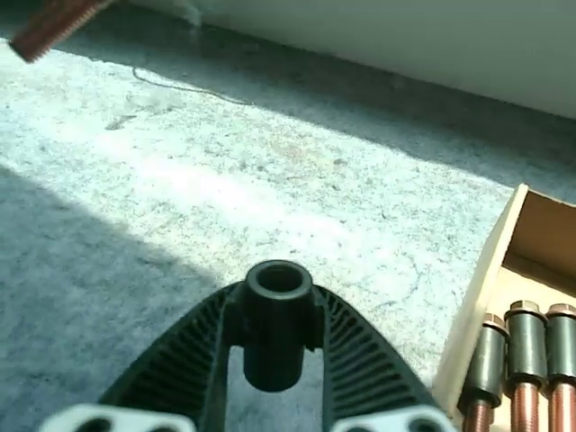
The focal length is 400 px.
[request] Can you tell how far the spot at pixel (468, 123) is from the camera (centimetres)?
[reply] 37.5 centimetres
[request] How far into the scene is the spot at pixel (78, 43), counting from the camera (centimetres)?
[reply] 44.1 centimetres
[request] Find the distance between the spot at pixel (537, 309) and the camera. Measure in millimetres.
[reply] 215 millimetres
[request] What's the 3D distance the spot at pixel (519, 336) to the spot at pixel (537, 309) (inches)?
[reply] 0.8 inches
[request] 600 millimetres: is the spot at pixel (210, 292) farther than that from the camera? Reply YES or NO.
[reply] NO
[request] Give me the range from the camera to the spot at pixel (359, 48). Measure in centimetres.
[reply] 43.8 centimetres
